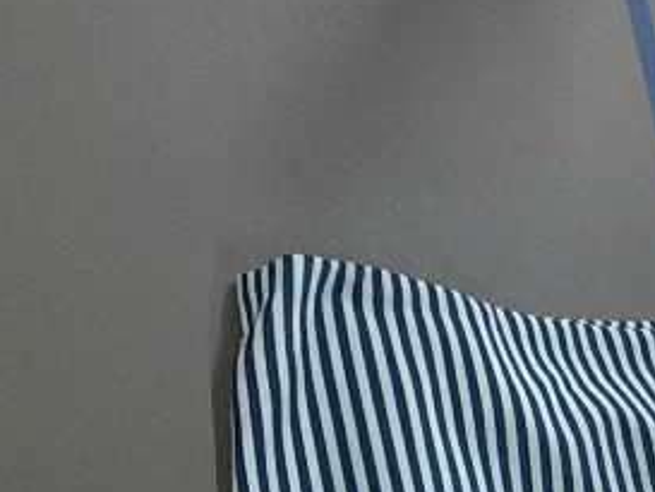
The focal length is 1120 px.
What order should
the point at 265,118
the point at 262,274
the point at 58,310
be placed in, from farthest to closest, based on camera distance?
the point at 265,118 > the point at 262,274 > the point at 58,310

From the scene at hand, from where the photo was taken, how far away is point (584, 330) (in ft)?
1.227

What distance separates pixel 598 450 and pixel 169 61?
0.181m

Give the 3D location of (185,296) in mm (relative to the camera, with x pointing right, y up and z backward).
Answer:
(-42, -15, -327)

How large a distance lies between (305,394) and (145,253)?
0.063 meters

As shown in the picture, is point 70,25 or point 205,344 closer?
point 205,344

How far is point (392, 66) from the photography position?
0.391 m

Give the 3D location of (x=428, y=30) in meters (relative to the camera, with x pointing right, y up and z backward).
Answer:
(0.035, 0.076, -0.404)

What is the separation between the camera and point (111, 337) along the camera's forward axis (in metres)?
0.313

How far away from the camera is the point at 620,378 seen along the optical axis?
370mm

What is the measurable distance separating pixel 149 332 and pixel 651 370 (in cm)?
16.6

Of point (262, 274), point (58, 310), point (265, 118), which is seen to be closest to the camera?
point (58, 310)

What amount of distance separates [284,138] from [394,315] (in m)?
0.068

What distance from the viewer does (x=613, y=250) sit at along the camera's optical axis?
392 mm

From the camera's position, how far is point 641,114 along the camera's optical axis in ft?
1.390

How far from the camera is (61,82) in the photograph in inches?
13.40

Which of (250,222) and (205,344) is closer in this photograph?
(205,344)

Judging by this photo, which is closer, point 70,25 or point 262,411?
point 262,411

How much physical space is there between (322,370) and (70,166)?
9.7 centimetres

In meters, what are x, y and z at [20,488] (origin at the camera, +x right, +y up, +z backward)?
(-0.081, -0.064, -0.286)

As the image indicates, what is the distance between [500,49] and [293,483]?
0.600 ft

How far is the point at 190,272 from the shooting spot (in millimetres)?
331

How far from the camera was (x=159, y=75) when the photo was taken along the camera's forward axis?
1.165 ft
